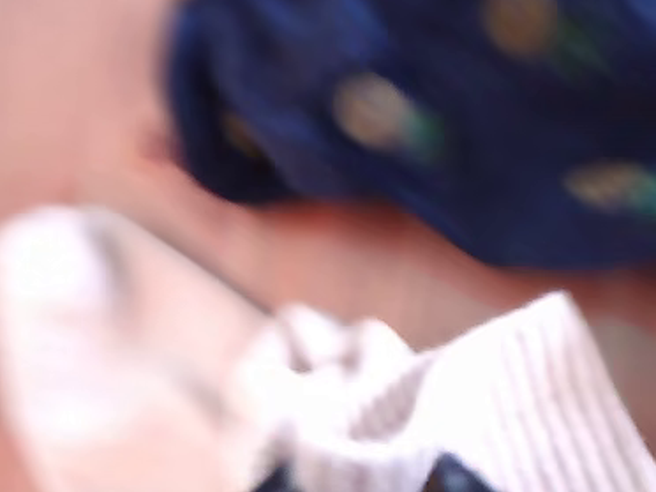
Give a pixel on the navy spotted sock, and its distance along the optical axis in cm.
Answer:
[559, 71], 15 cm
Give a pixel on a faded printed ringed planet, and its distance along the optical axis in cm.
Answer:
I can't tell, because I don't see any faded printed ringed planet.
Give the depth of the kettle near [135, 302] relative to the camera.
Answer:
No kettle in view, so I can't say.
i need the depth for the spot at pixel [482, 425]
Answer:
approx. 13 cm
